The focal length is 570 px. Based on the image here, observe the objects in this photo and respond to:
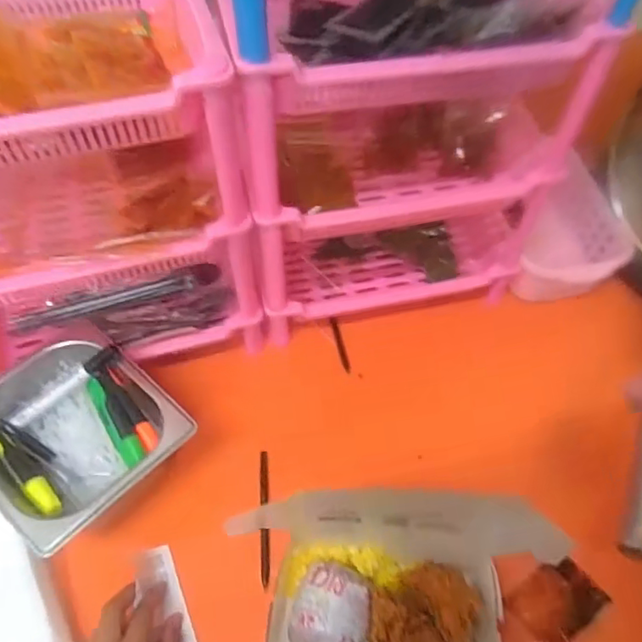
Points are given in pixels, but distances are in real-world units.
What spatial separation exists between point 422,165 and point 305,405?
289mm

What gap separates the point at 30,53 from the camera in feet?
1.50

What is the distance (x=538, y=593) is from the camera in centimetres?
50.6

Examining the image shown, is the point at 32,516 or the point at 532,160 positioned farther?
the point at 532,160

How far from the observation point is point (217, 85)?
0.41m

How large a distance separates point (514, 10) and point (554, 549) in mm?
433

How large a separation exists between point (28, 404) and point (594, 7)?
60.3 cm

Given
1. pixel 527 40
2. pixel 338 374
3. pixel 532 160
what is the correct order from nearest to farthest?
pixel 527 40 → pixel 532 160 → pixel 338 374

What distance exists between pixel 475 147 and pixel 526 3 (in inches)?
6.85

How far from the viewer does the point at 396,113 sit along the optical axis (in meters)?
0.62

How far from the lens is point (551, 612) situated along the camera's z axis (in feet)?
1.63

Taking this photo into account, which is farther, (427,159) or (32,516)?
(427,159)

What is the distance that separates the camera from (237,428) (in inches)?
24.02

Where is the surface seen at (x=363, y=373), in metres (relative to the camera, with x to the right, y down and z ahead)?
(0.051, 0.064, 0.664)

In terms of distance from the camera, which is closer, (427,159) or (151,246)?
(151,246)

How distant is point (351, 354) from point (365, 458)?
0.13m

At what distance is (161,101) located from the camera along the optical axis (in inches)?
15.88

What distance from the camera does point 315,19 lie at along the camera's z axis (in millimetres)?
540

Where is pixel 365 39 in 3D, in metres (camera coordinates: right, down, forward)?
(0.037, -0.224, 0.489)

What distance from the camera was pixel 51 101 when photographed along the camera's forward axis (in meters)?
0.41

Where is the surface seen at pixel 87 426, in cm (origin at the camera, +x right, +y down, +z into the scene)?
(-22.3, 10.3, 54.9)

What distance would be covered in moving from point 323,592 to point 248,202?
33.8 cm

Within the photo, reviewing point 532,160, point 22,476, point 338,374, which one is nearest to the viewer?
point 22,476
